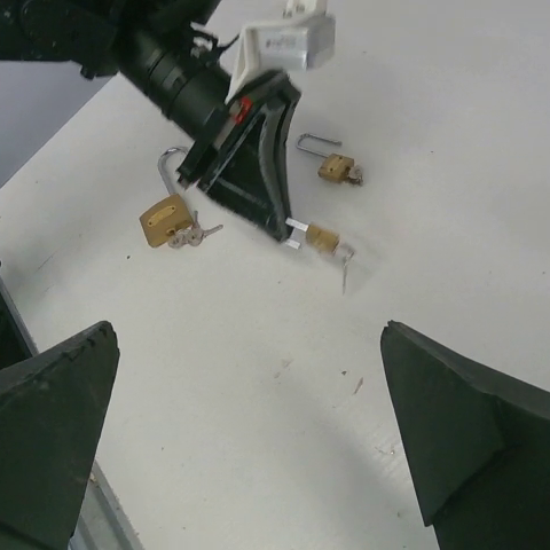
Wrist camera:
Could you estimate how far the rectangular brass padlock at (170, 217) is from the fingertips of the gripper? That's about 38.3 centimeters.
